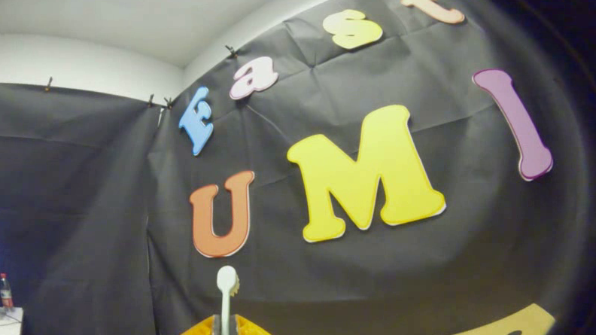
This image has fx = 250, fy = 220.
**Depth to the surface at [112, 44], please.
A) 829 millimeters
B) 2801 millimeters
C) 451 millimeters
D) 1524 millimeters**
D

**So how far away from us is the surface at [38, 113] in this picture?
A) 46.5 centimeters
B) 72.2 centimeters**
B

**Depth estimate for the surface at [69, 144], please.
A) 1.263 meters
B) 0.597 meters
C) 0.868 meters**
C

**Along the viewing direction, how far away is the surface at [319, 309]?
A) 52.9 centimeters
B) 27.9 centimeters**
A

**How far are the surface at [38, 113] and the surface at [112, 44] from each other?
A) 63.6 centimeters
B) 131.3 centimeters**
B

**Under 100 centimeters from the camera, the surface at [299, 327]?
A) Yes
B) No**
A

